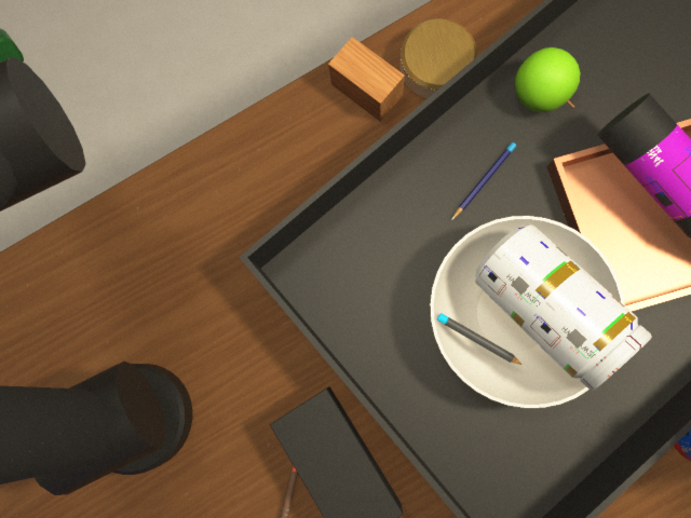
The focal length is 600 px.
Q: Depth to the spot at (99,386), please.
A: around 516 millimetres
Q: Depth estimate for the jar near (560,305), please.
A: around 533 millimetres
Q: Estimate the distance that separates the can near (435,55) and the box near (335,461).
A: around 444 millimetres
